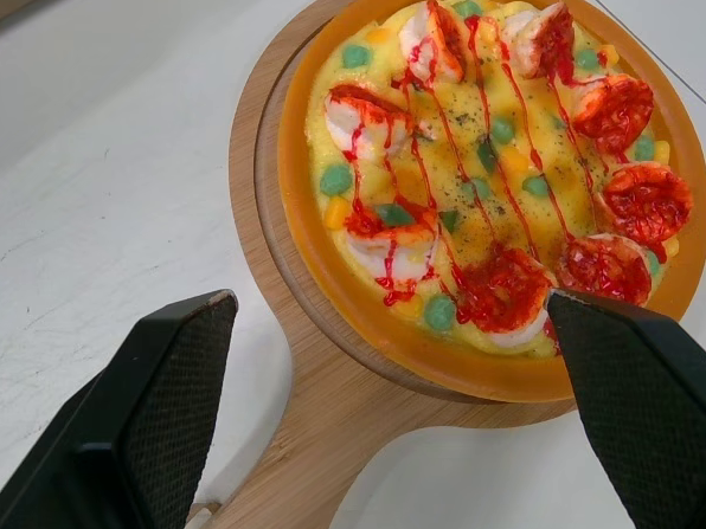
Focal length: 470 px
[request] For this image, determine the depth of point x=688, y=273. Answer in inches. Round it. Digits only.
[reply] 7
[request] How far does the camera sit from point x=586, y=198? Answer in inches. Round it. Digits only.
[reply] 6
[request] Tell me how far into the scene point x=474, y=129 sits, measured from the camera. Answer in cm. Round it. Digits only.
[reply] 16
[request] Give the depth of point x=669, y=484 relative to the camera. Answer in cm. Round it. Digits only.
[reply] 6
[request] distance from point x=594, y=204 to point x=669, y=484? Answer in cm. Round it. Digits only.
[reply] 12
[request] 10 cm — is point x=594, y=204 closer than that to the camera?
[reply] No
